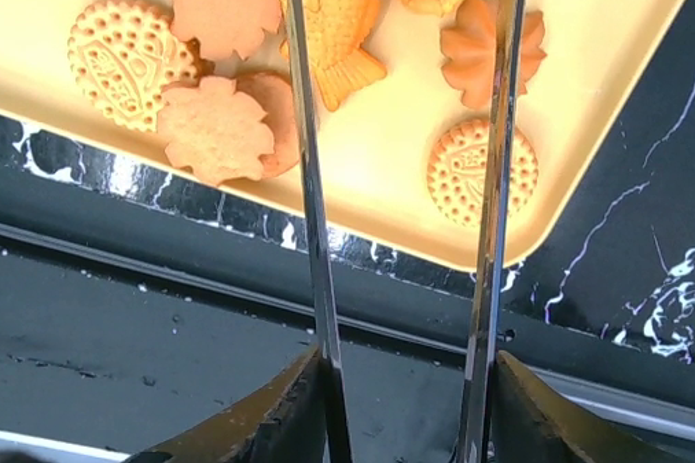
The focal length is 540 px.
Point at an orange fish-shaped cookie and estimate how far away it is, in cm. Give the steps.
Pixel: (342, 8)
Edges: (307, 35), (370, 29)
Apparent size = √((370 - 307)² + (35 - 29)²) = 63 px
True size ≈ 2.3 cm
Depth = focal length · true size / apparent size = 540 · 2.3 / 63 = 19.7 cm
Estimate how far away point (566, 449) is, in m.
0.079
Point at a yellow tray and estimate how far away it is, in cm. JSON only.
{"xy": [610, 8], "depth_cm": 21.2}
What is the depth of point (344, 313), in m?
0.292
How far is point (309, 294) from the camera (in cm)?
28.6
